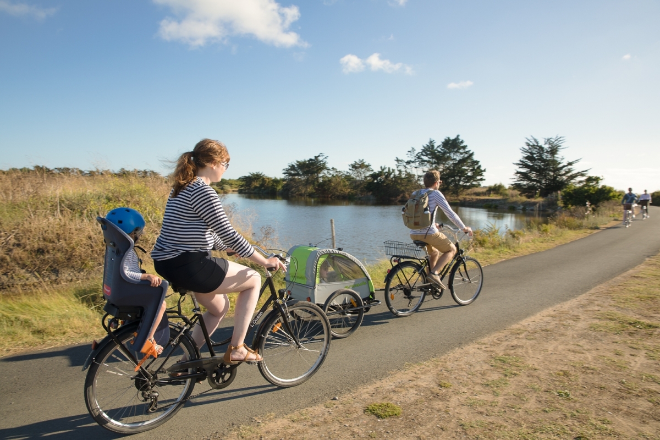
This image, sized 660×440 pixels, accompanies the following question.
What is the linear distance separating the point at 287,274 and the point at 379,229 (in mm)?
20986

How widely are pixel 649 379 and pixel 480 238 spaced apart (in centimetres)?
1103

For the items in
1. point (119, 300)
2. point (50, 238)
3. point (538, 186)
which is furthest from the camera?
point (538, 186)

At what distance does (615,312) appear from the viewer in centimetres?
539

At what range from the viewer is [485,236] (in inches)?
572

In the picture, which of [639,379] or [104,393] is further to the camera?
[639,379]

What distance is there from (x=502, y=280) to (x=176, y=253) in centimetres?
699

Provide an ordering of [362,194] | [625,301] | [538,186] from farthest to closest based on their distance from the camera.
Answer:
[362,194] > [538,186] > [625,301]

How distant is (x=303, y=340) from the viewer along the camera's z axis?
147 inches

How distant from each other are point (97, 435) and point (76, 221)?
23.1ft

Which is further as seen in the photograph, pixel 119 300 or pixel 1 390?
pixel 1 390

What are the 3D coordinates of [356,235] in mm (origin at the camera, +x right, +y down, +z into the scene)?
(1552, 880, 22516)

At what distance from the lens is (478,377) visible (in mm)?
3600

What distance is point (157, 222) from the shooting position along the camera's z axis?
10500 mm

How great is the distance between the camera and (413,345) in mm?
4465

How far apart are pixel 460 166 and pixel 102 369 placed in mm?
74273

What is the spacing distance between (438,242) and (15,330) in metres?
5.55

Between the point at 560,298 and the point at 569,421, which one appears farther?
the point at 560,298

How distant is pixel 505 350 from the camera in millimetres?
4227

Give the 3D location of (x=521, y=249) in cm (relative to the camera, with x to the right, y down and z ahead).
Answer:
(595, 92, 1205)

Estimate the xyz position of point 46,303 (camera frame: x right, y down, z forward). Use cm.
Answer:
(-399, 117, 545)

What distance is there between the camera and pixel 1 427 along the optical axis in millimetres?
2836

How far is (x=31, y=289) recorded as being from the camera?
7234 mm
